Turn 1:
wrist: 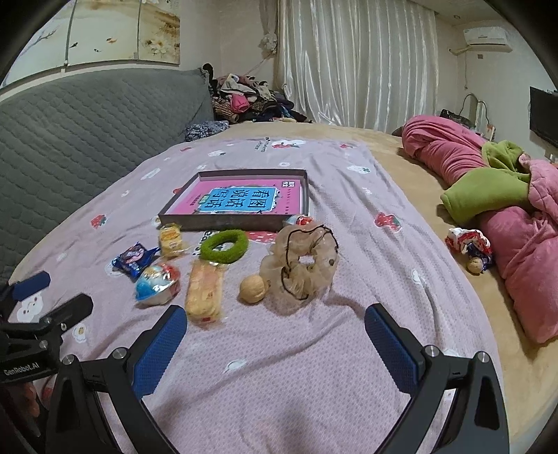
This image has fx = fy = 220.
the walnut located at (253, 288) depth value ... 24.3 cm
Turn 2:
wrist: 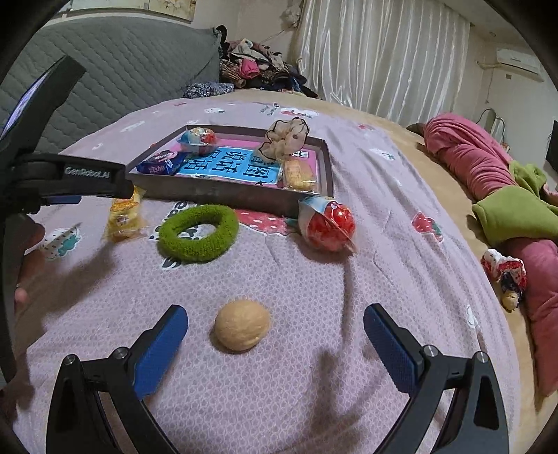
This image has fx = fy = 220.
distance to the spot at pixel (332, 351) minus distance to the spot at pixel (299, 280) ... -4.4 cm
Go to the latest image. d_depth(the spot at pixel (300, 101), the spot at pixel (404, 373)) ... 95.6 cm
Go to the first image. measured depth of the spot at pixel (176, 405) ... 14.6 cm
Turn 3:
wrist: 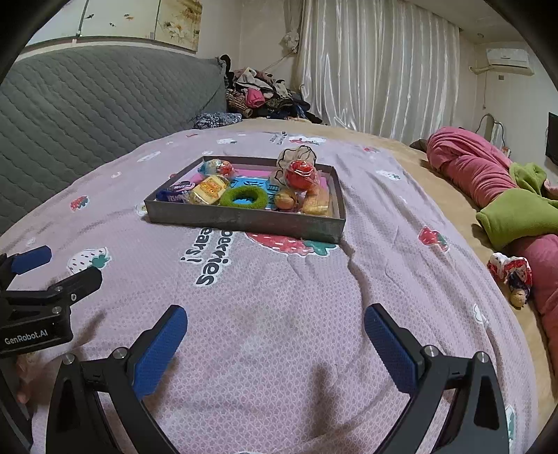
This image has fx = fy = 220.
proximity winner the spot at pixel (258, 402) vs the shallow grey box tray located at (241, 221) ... the spot at pixel (258, 402)
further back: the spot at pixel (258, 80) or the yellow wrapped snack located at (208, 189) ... the spot at pixel (258, 80)
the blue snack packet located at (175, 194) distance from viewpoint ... 31.7 cm
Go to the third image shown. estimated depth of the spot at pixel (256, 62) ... 194.7 cm
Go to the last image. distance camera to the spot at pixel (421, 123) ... 199.5 cm
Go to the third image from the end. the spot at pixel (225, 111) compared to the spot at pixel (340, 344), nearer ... the spot at pixel (340, 344)
